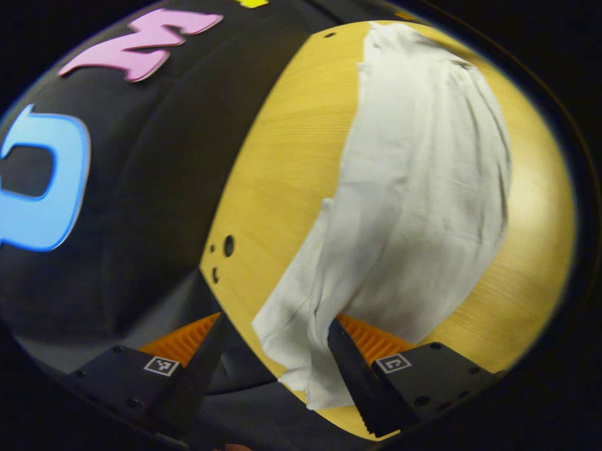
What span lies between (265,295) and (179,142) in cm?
43.1

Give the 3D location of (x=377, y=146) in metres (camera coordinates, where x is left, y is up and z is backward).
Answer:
(-0.101, 0.112, -0.225)

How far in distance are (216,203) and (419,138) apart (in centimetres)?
53.5

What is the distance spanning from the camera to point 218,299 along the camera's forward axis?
43.9 centimetres

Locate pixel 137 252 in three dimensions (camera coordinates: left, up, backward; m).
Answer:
(0.404, -0.075, -0.375)

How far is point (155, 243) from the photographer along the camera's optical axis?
417mm

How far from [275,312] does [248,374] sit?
42.9 centimetres

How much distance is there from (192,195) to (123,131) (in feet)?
0.893

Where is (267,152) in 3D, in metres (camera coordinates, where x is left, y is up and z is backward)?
(0.073, 0.191, -0.427)

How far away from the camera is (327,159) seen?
0.296 m

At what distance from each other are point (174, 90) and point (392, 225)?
20.62 inches

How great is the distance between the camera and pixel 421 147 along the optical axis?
183mm

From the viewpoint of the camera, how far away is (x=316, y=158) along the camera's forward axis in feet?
1.027

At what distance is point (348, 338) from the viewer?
0.106m

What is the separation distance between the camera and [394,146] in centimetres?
21.0

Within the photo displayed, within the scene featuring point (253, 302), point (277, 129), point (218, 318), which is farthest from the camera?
point (277, 129)

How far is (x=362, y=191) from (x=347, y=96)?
23.5 centimetres

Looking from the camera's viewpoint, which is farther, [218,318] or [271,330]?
[271,330]

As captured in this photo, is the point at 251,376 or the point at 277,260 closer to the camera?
the point at 277,260

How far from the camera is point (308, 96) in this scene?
37.0 cm

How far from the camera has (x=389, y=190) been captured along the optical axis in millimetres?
201

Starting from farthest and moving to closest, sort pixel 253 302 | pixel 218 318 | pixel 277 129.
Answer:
pixel 277 129 → pixel 253 302 → pixel 218 318

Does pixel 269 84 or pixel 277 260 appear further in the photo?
pixel 269 84
